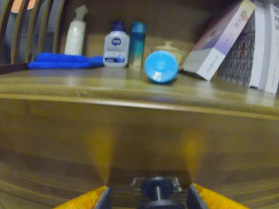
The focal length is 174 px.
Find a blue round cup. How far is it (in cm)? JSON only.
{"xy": [161, 66], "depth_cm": 17.0}
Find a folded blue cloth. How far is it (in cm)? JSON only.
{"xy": [62, 58], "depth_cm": 31.3}
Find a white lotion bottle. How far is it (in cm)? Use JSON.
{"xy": [116, 45], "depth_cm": 39.3}
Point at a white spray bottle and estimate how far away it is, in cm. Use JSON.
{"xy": [76, 32], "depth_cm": 36.3}
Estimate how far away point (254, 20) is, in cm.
25.3
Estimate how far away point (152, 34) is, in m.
0.423
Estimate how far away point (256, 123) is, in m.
0.115
